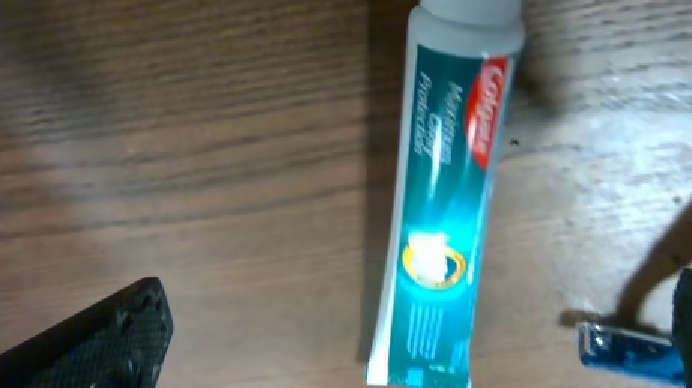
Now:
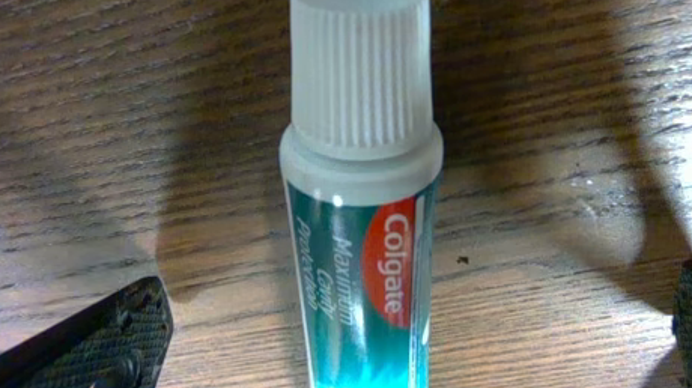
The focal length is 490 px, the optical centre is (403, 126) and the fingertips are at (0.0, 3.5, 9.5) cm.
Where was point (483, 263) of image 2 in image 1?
[529, 146]
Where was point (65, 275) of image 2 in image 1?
[195, 152]
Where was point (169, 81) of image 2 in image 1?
out of view
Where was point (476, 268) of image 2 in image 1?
[524, 150]
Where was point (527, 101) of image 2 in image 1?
[576, 10]
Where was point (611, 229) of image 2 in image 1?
[629, 119]
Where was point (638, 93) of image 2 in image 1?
[657, 7]
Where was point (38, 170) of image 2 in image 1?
[193, 55]
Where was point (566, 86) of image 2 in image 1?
out of view
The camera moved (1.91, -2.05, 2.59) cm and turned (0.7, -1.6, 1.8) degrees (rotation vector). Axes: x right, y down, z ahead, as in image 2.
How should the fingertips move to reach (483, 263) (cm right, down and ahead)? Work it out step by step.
Same point in image 1: (529, 146)
Lens distortion: small
Without the rotation = (529, 146) rotated by (-0.7, 1.6, -1.8) degrees = (544, 148)
Disparity in y = 148 - 263 = -115 px
Pixels from centre = 148 - 126 = 22 px
Depth = (focal length * move down - pixels from centre * move ahead) / disparity = (490 * (-2.05) - 22 * 2.59) / (-115) = (-1004.5 - 56.98) / (-115) = -1061.48 / (-115) = 9.2 cm
Right of the camera = (x - centre x) * depth / focal length = (483 - 403) * 9.2 / 490 = 1.5 cm
Down from the camera = (y - centre y) * depth / focal length = (263 - 126) * 9.2 / 490 = 2.6 cm
Offset = (right, down, depth) - fingertips = (1.5, 2.6, 9.2) - (0.0, 3.5, 9.5) = (1.5, -0.9, -0.3) cm
If I closed now, would that point be between the fingertips? yes
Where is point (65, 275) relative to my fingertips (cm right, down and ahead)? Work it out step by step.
Same point in image 1: (195, 152)
Lens distortion: small
Without the rotation = (195, 152) rotated by (-0.7, 1.6, -1.8) degrees = (212, 164)
Disparity in x = 212 - 65 = 147 px
Pixels from centre = 212 - 403 = -191 px
Depth = (focal length * move right - pixels from centre * move ahead) / disparity = (490 * 1.91 - (-191) * 2.59) / 147 = (935.9 - (-494.69)) / 147 = 1430.59 / 147 = 9.7 cm
Right of the camera = (x - centre x) * depth / focal length = (65 - 403) * 9.7 / 490 = -6.7 cm
Down from the camera = (y - centre y) * depth / focal length = (275 - 126) * 9.7 / 490 = 2.9 cm
Offset = (right, down, depth) - fingertips = (-6.7, 2.9, 9.7) - (0.0, 3.5, 9.5) = (-6.7, -0.6, 0.2) cm
If I closed now, would that point be between the fingertips? no
